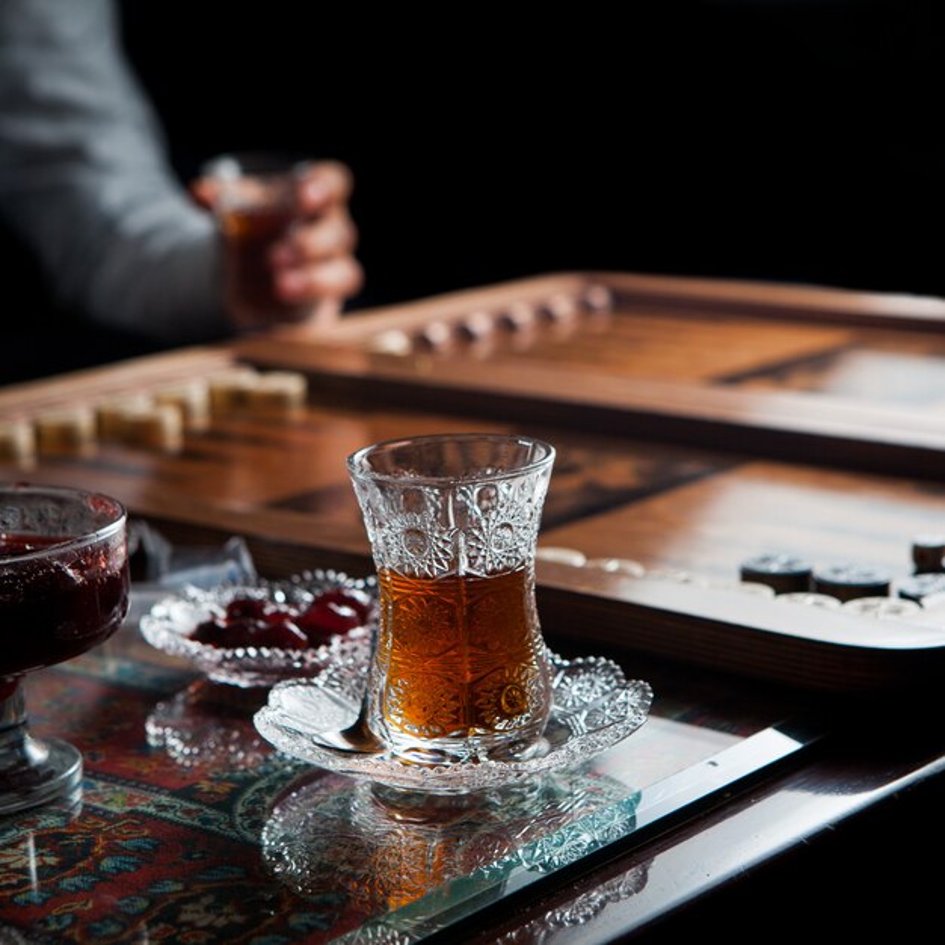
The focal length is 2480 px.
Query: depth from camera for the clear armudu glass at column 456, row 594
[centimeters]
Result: 70 cm.
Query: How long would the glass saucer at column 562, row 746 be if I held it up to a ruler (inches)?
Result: 4 in.
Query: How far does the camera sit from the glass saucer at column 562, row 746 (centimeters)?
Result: 70 cm.
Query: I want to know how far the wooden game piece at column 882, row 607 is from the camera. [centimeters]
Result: 81 cm.
